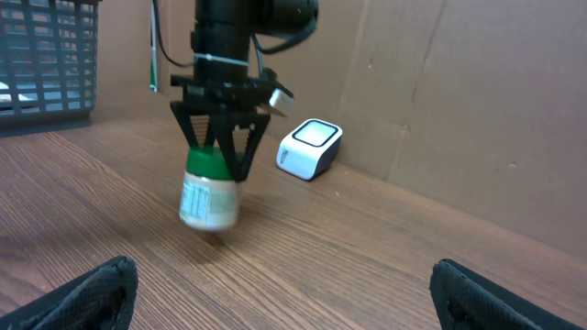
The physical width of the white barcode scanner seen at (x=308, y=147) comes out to 10.8 centimetres.
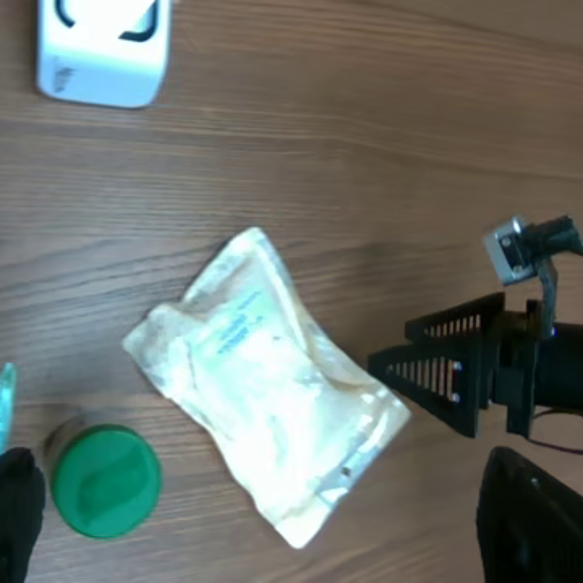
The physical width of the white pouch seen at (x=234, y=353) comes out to 12.6 centimetres.
